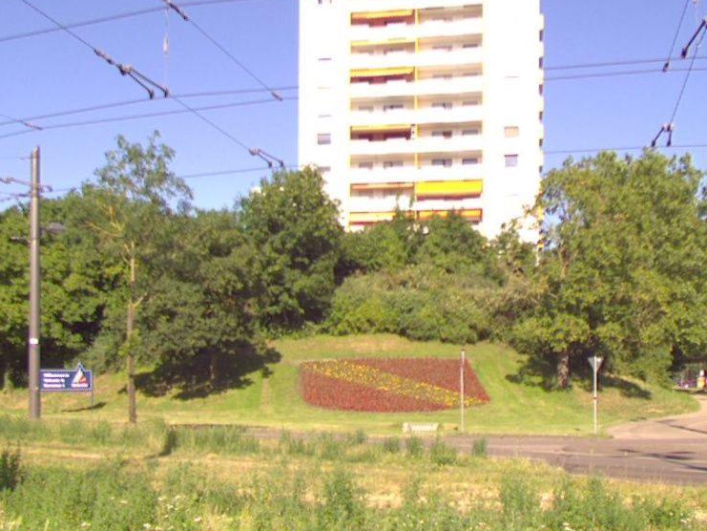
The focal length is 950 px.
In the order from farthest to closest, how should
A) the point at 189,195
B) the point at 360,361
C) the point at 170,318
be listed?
the point at 360,361
the point at 170,318
the point at 189,195

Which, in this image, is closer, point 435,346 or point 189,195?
point 189,195

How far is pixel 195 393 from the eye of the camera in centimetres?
4736

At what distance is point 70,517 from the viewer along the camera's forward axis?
25.5 ft

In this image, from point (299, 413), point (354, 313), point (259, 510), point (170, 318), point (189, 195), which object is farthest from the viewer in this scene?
point (354, 313)

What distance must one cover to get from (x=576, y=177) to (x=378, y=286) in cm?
1449

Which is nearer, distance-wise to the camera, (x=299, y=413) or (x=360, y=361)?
(x=299, y=413)

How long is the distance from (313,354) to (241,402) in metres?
7.39

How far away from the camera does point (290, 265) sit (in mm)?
52875

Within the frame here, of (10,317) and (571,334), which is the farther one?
(10,317)

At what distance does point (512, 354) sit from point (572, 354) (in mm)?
3275

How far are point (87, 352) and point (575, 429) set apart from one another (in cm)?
3022

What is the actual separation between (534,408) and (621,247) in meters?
9.01

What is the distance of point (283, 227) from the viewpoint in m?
52.5

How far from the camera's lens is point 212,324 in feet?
144

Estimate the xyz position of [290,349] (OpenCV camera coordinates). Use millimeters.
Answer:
(-3497, 4586, 53055)

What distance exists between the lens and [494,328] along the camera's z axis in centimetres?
5392

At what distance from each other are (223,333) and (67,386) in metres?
8.35

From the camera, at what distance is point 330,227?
5285 centimetres

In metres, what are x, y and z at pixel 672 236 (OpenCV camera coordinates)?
(24.02, -2.08, 72.38)

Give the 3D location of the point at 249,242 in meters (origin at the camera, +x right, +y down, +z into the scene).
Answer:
(-5.67, -1.17, 52.22)

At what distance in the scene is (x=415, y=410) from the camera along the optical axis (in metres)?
42.4

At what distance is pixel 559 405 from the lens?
45.3 meters
